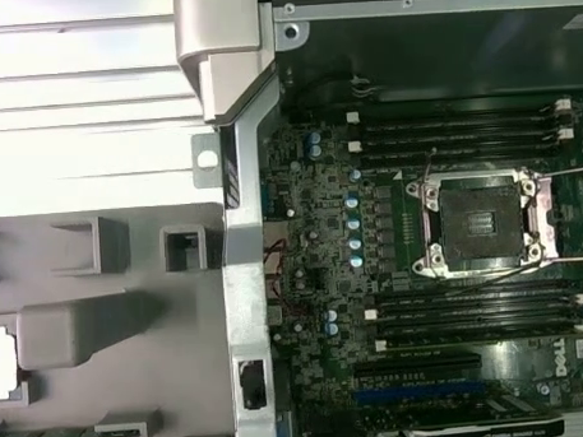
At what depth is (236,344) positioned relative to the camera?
0.20 m

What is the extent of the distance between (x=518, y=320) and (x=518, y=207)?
8.1cm

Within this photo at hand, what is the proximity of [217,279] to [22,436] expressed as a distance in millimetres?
174

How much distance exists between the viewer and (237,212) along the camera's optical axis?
223mm

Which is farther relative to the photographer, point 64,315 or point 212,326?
point 212,326

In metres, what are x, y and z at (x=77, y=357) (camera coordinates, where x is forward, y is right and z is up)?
(0.228, -0.098, -0.063)

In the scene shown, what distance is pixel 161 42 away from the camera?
0.39 metres

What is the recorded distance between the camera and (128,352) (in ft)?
1.19

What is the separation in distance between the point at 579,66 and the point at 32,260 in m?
0.40

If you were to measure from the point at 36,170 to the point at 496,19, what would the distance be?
0.33 meters

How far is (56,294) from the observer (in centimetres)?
36.5

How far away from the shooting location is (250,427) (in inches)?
7.85

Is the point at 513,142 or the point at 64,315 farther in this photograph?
the point at 513,142

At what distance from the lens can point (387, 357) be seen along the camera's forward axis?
34.9 cm

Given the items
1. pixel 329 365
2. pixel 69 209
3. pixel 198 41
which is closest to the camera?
pixel 198 41

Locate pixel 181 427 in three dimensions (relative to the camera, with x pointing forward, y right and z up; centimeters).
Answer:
(35.8, -7.9, -15.1)

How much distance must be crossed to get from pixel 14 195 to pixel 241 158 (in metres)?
0.24

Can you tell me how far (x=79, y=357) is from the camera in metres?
0.23

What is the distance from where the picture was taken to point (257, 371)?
0.663 ft

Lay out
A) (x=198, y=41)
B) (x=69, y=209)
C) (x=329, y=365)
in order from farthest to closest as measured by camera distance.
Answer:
1. (x=69, y=209)
2. (x=329, y=365)
3. (x=198, y=41)

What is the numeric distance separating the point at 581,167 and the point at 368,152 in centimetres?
15.5

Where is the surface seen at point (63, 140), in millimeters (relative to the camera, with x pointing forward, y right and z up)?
(383, -171, 58)

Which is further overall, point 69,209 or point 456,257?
point 69,209
